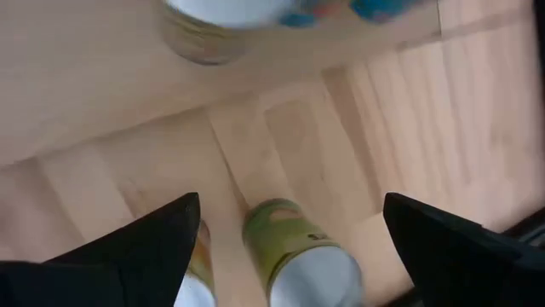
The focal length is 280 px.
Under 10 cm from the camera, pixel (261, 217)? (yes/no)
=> No
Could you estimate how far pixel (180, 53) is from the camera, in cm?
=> 19.1 cm
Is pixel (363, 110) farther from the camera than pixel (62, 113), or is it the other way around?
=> Pixel (363, 110)
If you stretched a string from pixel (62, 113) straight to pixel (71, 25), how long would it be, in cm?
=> 5.7 cm
